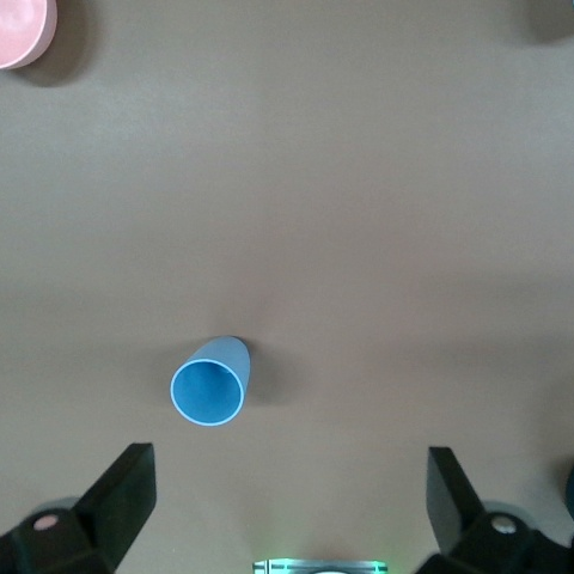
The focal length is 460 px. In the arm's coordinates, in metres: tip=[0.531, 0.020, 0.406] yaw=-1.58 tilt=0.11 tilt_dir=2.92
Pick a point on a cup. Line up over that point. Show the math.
Cup: at (209, 385)
Where the gripper would land: (320, 264)
Error right in the image: about -0.136 m
Error up in the image: about -0.140 m
Image right, in the arm's axes = (cos(yaw), sin(yaw)) = (cos(-1.58), sin(-1.58)) = (-0.009, -1.000)
Image up, in the arm's axes = (-sin(yaw), cos(yaw)) = (1.000, -0.009)
Move = error right * image right + error up * image up = -0.136 * (-0.009, -1.000) + (-0.140) * (1.000, -0.009) = (-0.139, 0.137) m
Target = tip + move = (0.531, 0.020) + (-0.139, 0.137) = (0.392, 0.157) m
Distance to move = sqrt((-0.139)^2 + 0.137^2) = 0.195 m
Lined up to begin with (within 0.02 m)? 0.195 >= 0.02, so no
